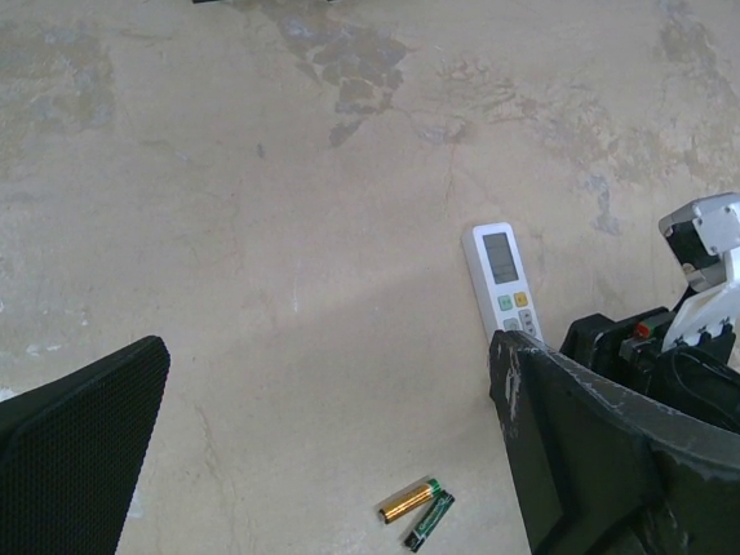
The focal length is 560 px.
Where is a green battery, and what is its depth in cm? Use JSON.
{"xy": [446, 500], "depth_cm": 36.3}
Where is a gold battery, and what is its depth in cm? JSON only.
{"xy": [391, 510], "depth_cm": 35.0}
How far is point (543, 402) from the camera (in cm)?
11.2
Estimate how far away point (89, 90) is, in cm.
35.9
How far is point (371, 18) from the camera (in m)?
0.45
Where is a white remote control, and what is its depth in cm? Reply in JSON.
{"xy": [506, 303], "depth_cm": 40.3}
